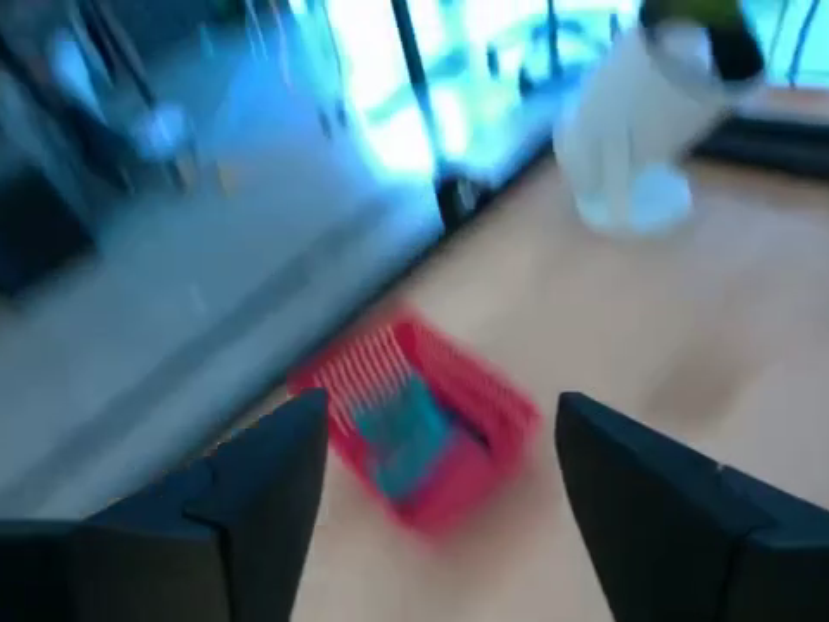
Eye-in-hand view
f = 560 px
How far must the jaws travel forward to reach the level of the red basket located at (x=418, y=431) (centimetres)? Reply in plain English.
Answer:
In the pointing direction, the distance still to close between the jaws and the red basket located at (x=418, y=431) is 23.6 centimeters.
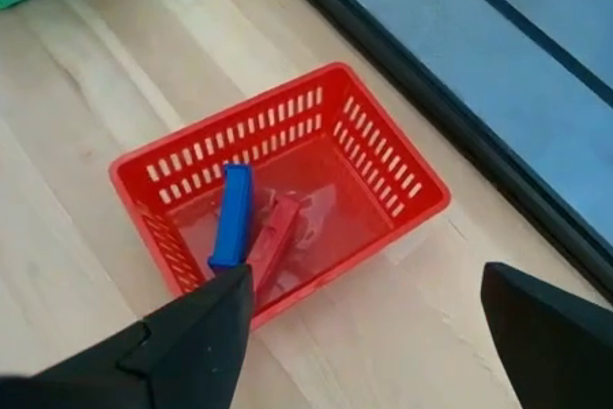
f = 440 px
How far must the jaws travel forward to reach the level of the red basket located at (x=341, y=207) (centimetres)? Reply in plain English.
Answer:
In the pointing direction, the distance still to close between the jaws and the red basket located at (x=341, y=207) is 18.0 centimeters.
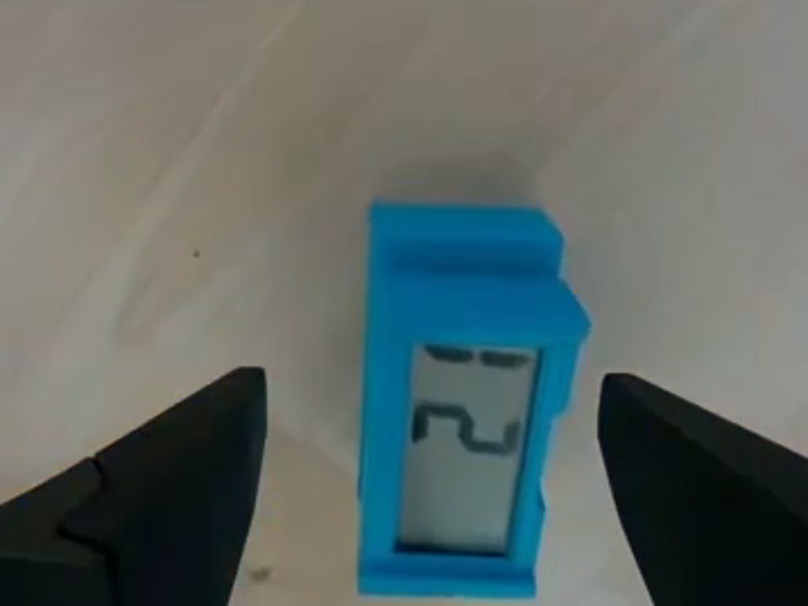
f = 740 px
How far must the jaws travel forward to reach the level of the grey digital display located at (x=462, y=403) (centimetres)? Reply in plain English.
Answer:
In the pointing direction, the distance still to close between the jaws and the grey digital display located at (x=462, y=403) is 1.5 centimeters.
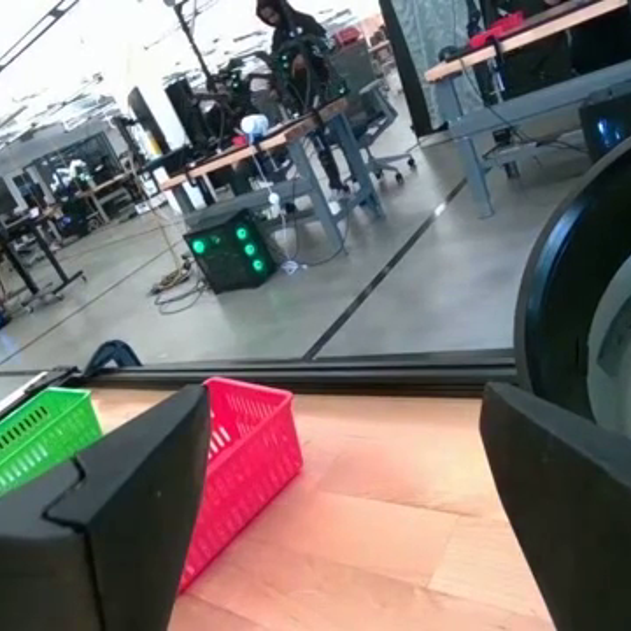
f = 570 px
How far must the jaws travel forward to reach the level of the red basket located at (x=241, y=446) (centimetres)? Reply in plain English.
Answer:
In the pointing direction, the distance still to close between the jaws and the red basket is 21.1 centimeters.
